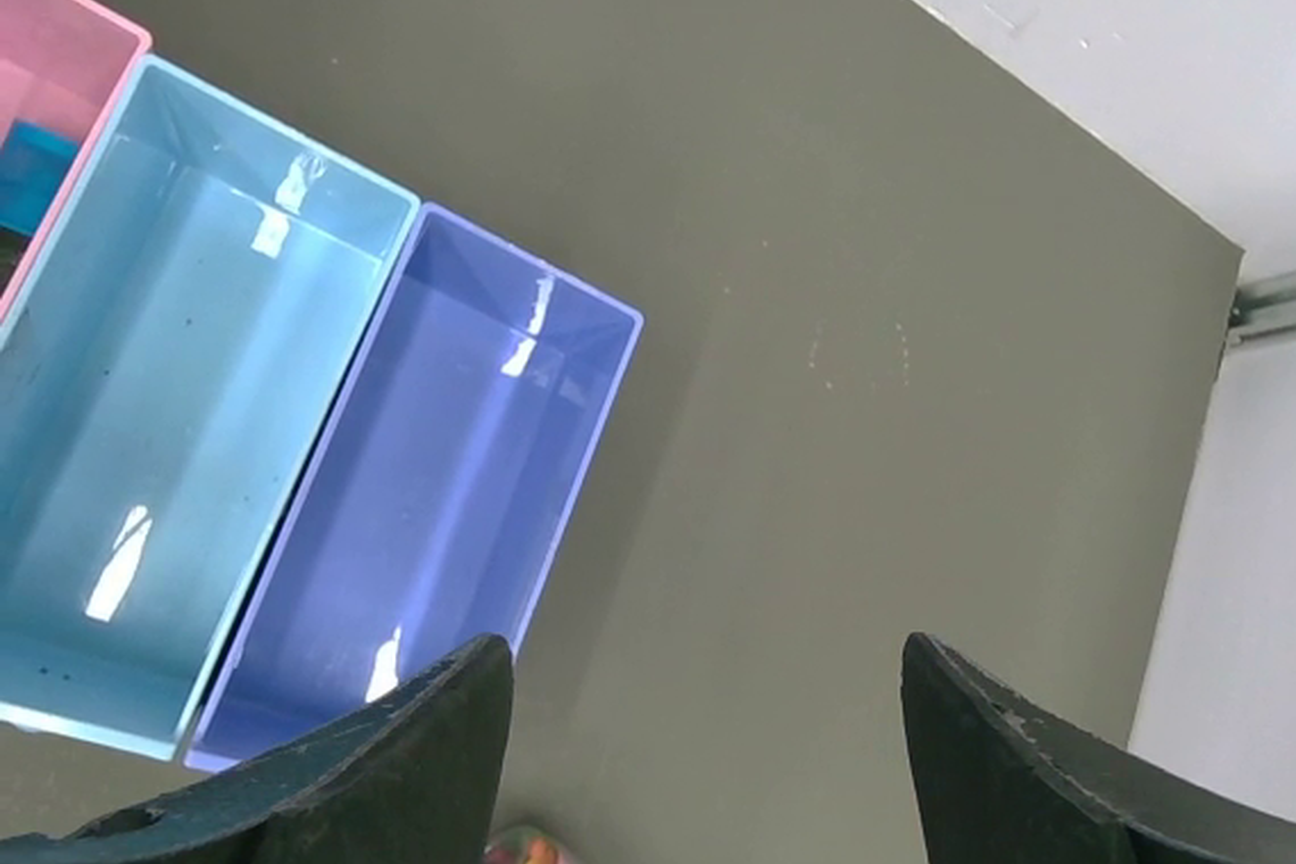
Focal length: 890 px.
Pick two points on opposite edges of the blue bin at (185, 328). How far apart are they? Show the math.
True span ~ 16.6 cm
Opposite edges: (9, 718), (275, 122)
Span in the image = sqrt((275 - 9)**2 + (718 - 122)**2) = 653 px
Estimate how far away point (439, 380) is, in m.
0.33
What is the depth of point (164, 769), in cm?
29.0
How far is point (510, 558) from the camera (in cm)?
30.7
